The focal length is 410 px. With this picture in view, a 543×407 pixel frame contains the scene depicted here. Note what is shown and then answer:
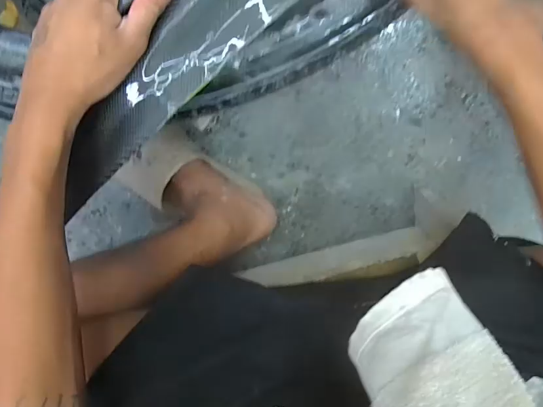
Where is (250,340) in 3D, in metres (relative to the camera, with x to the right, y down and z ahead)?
(-0.021, 0.130, 0.369)

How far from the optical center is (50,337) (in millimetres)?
220

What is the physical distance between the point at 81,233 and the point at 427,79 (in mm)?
617

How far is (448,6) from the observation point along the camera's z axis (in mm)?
238

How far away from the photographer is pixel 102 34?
23.6 centimetres

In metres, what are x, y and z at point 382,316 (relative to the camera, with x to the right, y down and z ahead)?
(0.071, 0.073, 0.248)

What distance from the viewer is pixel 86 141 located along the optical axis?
28.8cm

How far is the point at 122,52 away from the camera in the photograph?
0.828 feet

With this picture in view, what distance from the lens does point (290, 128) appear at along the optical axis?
23.73 inches

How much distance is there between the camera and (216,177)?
547mm

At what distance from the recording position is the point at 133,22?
9.79 inches

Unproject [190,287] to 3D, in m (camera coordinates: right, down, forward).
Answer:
(-0.088, 0.089, 0.425)

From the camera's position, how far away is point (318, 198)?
2.132 feet

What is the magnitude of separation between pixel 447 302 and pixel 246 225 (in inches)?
13.12
